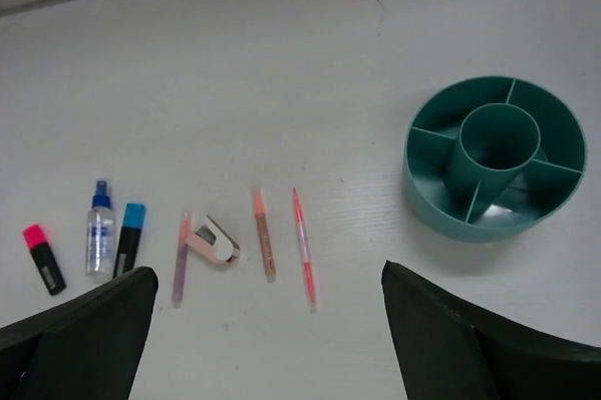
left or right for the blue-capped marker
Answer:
Left
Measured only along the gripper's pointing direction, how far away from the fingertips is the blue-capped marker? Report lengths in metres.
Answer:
0.26 meters
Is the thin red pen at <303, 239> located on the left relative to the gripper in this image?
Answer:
No
